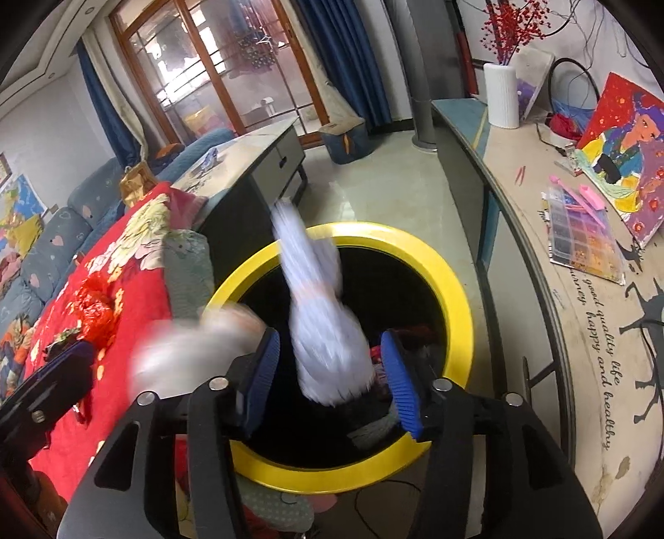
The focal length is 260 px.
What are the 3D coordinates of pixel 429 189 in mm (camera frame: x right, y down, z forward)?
(491, -410, 1147)

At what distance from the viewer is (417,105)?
1230mm

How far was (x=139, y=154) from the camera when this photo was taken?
182.0cm

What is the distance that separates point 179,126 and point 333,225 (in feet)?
9.170

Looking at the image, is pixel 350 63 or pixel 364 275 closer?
pixel 364 275

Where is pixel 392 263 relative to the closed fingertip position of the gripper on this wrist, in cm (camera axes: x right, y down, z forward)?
(6.5, -4.5, 13.6)

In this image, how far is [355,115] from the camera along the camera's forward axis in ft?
5.003

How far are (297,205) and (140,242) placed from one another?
112.0cm

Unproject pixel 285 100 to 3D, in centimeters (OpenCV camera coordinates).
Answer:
(-38.9, -150.7, 183.8)

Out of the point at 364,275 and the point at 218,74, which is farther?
the point at 218,74

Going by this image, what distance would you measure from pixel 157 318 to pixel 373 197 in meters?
1.173

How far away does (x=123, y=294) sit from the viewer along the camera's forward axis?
0.244 metres

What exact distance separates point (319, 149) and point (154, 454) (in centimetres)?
210.1

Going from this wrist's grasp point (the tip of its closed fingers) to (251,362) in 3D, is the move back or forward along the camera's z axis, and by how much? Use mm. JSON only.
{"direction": "back", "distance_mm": 40}

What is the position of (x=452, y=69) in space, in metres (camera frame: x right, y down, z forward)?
(0.713, -1.176, 0.991)

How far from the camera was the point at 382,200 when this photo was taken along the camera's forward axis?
119.2cm

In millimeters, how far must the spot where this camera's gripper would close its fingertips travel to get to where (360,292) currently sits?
201

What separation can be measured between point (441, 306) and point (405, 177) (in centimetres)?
123.6

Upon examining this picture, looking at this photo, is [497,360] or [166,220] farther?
[497,360]

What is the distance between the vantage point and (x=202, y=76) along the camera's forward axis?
63.66 inches

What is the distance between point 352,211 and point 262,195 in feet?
1.441

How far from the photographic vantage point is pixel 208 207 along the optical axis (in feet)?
2.352

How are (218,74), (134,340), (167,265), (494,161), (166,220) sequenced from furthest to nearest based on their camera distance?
(218,74)
(494,161)
(166,220)
(167,265)
(134,340)

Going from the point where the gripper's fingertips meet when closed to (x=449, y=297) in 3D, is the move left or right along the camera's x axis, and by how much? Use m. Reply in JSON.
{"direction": "right", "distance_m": 0.095}

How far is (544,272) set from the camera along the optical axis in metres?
0.244

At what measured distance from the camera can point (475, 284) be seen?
0.733 m

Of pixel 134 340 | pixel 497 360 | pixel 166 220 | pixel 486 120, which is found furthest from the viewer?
pixel 486 120
